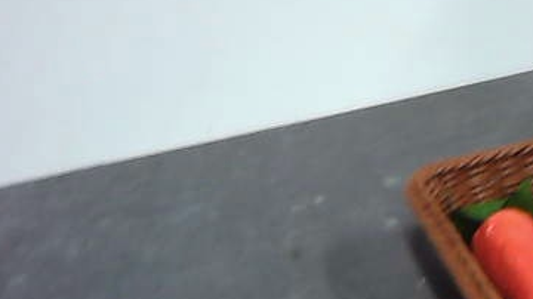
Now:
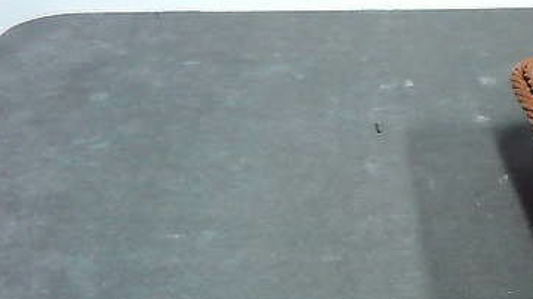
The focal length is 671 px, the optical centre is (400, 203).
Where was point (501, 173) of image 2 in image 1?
[418, 278]
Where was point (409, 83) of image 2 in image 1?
[319, 199]
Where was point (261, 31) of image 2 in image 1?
[169, 172]
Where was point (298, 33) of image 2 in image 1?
[205, 167]
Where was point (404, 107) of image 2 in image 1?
[318, 226]
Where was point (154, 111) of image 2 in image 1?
[74, 284]
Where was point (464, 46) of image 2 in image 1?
[365, 149]
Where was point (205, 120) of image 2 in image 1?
[126, 283]
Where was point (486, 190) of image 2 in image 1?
out of view
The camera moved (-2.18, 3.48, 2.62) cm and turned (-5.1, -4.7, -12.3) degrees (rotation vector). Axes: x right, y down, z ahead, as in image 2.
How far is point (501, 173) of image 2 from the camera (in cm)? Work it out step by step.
Same point in image 1: (418, 278)
Lens distortion: small
Corrected for the turn = (418, 278) rotated by (5.1, 4.7, 12.3) degrees = (463, 227)
Shift in y = 227 - 173 = 54 px
Pixels from centre = 227 - 203 = 24 px
Depth = (focal length * move down - pixels from centre * move ahead) / shift = (671 * 3.48 - 24 * 2.62) / 54 = (2335.08 - 62.88) / 54 = 2272.2 / 54 = 42.1 cm
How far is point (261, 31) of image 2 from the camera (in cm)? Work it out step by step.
Same point in image 1: (169, 172)
Lens distortion: small
Corrected for the turn = (169, 172) rotated by (5.1, 4.7, 12.3) degrees = (244, 71)
Shift in y = 71 - 31 = 40 px
Pixels from centre = 71 - 203 = -132 px
Depth = (focal length * move down - pixels from centre * move ahead) / shift = (671 * 3.48 - (-132) * 2.62) / 40 = (2335.08 - (-345.84)) / 40 = 2680.92 / 40 = 67.0 cm
